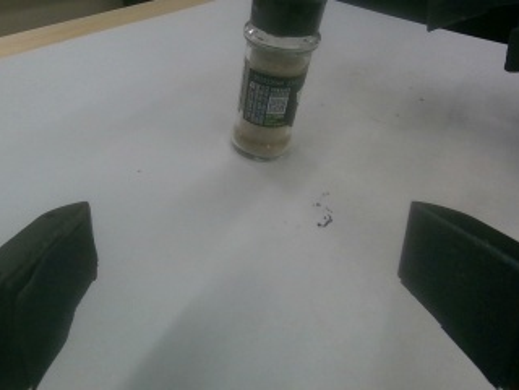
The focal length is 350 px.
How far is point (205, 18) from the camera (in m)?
0.424
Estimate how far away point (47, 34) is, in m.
0.410
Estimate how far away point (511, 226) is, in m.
0.210
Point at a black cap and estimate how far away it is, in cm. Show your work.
Pixel: (287, 18)
Opposite edges: (252, 18), (320, 18)
Size in pixels = 320 - 252 = 68 px
Actual size ≈ 3.4 cm
Depth = focal length * actual size / size in pixels = 350 * 3.4 / 68 = 17.5 cm
